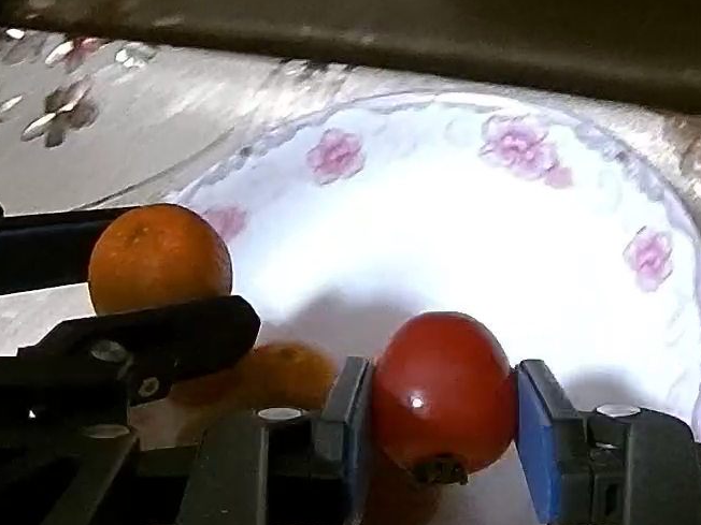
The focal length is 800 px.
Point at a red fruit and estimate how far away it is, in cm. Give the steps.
Pixel: (443, 395)
Edges: (444, 312), (444, 482)
Span in the image = 482 - 312 = 170 px
True span ~ 2.9 cm
Distance from the camera = focal length * true span / span in the image = 800 * 2.9 / 170 = 13.6 cm
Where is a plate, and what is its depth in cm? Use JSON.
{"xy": [377, 210], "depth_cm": 26.3}
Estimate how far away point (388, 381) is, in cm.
12.9
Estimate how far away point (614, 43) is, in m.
0.27
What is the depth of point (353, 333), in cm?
23.7
